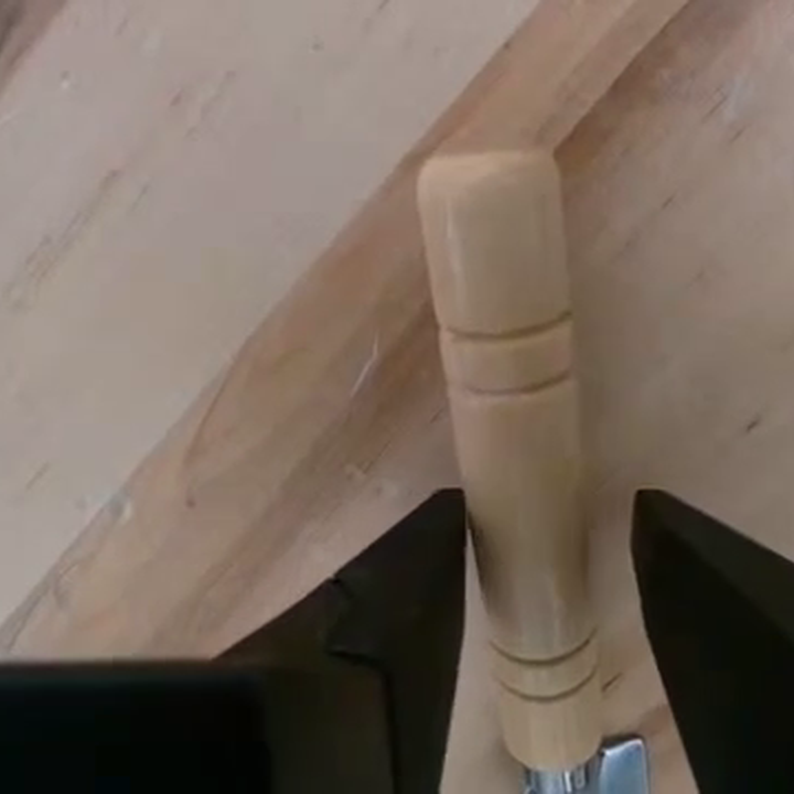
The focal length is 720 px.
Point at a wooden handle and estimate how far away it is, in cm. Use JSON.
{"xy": [490, 195], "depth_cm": 7.7}
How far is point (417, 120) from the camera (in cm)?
9.4
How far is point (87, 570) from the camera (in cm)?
11.7
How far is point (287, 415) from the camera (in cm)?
10.8
